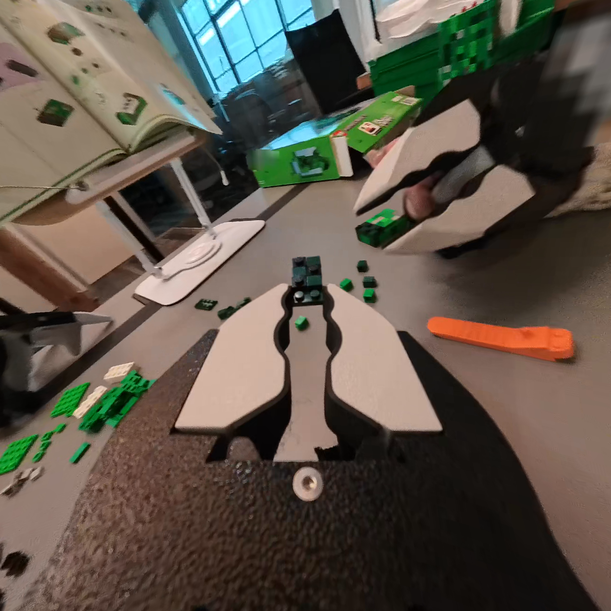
Need depth of the orange brick separator seen at column 502, row 339 from the camera. Measure in cm.

15.8

How far from the open instruction booklet seen at column 82, row 82 is the grey table seen at column 503, row 398 in cm?

50.0

How far from the camera would you say the small bright green brick seen at column 301, row 322 is in cm?

23.2

